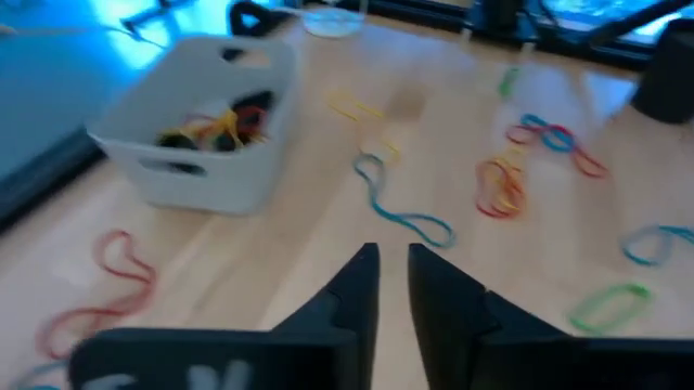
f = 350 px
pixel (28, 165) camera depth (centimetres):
35
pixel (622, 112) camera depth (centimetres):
49
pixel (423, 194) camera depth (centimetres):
36
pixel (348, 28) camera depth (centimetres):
61
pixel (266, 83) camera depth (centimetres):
43
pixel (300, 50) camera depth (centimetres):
56
